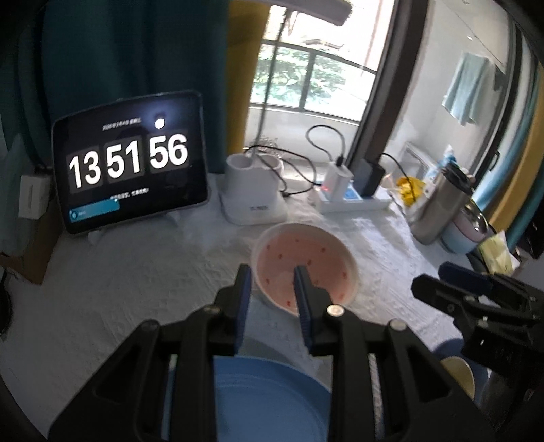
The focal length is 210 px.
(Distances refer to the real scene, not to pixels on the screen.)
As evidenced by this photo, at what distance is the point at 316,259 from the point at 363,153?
1.262 ft

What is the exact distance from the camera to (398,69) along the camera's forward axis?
1.065 feet

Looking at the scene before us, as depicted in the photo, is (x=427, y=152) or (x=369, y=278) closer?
(x=369, y=278)

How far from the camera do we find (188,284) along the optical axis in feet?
0.746

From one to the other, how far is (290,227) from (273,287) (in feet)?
0.251

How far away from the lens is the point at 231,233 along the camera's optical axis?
0.978 ft

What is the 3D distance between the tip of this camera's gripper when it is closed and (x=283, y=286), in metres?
0.129

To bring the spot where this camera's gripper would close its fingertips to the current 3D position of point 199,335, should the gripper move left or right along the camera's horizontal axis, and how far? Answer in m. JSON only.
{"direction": "left", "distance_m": 0.025}

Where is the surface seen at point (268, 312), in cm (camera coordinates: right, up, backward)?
(-0.2, -10.6, -22.4)

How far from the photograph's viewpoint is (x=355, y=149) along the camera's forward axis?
530 millimetres

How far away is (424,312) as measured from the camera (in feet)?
0.785

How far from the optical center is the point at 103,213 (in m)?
0.230

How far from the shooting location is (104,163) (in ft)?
0.709

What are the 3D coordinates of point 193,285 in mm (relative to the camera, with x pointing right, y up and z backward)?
(-92, -78, -228)

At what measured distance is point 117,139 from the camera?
0.218m

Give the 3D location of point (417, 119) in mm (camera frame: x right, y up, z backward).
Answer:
(1703, 1164, -1765)

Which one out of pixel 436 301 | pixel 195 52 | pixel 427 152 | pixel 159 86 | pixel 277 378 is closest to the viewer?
pixel 436 301

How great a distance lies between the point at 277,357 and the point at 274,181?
25.0 cm

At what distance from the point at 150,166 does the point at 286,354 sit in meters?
0.296

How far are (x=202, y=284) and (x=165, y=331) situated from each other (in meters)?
0.172

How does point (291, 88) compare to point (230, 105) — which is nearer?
point (230, 105)

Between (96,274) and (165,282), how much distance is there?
107 mm

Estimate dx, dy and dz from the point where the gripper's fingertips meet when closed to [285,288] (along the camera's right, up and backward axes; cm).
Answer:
(1.9, -5.0, -11.8)

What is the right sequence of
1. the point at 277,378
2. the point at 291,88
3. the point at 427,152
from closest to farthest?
the point at 277,378 < the point at 291,88 < the point at 427,152

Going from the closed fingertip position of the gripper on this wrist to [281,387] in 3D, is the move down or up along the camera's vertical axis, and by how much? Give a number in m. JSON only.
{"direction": "down", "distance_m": 0.123}

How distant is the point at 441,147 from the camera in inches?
68.15

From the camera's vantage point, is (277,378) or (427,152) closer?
(277,378)
